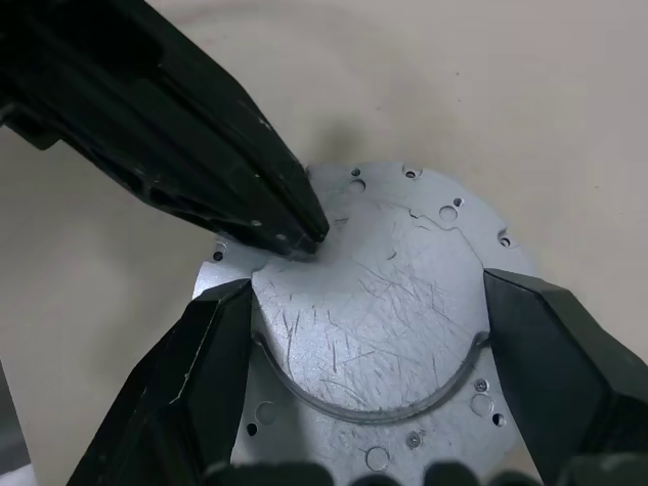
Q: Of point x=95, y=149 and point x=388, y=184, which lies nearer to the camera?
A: That would be point x=95, y=149.
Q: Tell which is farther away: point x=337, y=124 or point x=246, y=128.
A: I think point x=337, y=124.
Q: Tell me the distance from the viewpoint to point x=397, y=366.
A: 90 millimeters or so.
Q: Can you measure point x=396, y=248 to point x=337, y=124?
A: ~74 millimeters
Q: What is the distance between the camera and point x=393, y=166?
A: Roughly 110 millimeters from the viewpoint.
